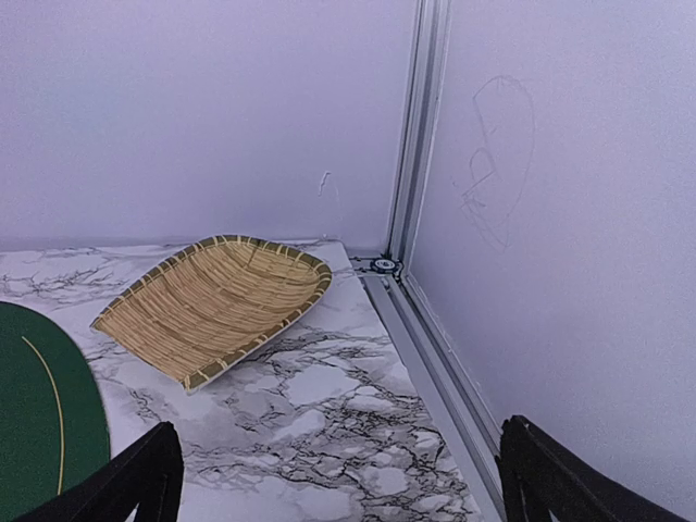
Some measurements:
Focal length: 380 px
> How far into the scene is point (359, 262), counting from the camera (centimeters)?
50.7
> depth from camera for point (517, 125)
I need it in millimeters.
283
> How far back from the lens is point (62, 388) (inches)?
9.0
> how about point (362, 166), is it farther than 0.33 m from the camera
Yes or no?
yes
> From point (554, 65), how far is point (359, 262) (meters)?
0.347
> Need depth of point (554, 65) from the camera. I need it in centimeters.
22.8
